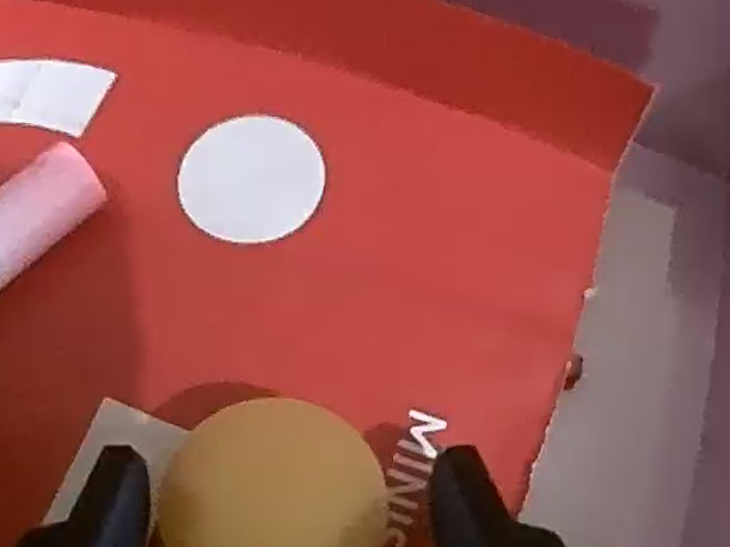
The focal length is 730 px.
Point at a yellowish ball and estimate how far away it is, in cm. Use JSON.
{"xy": [274, 508], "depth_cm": 11.4}
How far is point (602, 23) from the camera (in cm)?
13.8
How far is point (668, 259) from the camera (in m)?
0.155
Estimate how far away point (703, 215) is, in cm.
15.8
